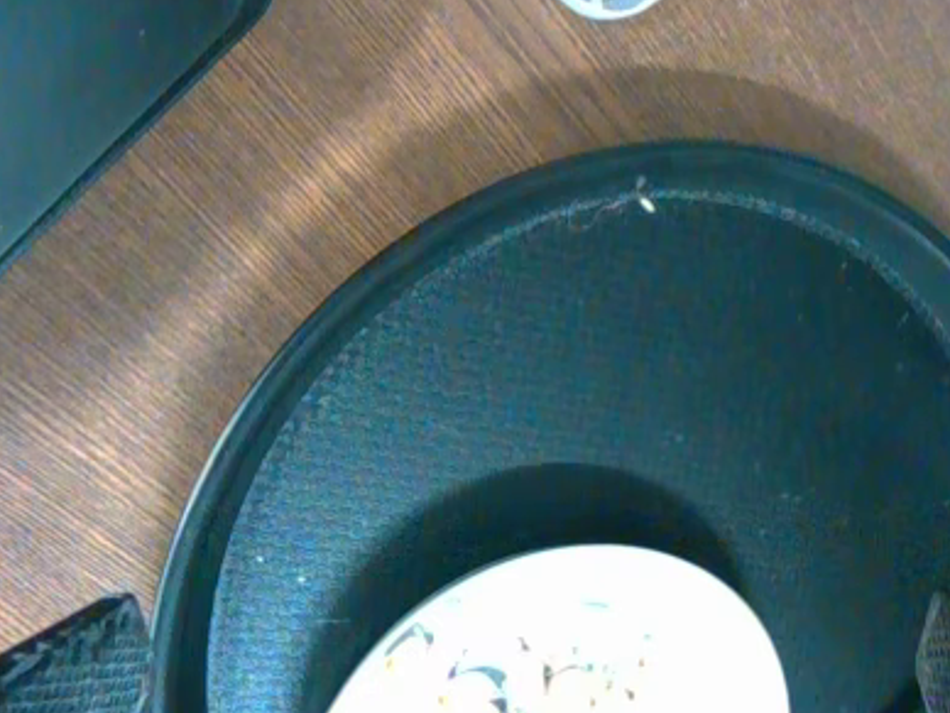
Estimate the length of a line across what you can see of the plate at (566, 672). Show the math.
Real size ~ 15.8 cm
Opposite edges: (356, 668), (779, 668)
Size in the image = 779 - 356 = 423 px
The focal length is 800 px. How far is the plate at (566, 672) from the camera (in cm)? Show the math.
Depth = focal length * real size / size in the image = 800 * 15.8 / 423 = 29.9 cm
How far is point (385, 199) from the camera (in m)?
0.252
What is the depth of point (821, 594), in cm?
33.2
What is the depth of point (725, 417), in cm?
30.3
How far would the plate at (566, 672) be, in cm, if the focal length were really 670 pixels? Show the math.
Depth = focal length * real size / size in the image = 670 * 15.8 / 423 = 25.0 cm
